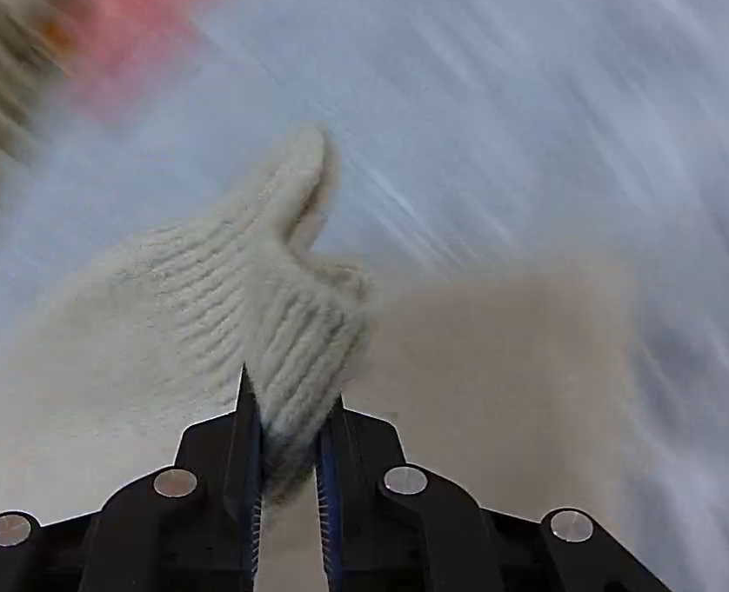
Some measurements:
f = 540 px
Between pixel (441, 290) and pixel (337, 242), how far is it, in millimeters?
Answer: 90
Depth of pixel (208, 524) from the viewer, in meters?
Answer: 0.074
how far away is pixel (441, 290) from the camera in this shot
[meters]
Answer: 0.259
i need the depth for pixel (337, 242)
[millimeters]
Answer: 325
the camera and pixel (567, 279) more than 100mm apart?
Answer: Yes.
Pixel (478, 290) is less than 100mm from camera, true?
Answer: No.
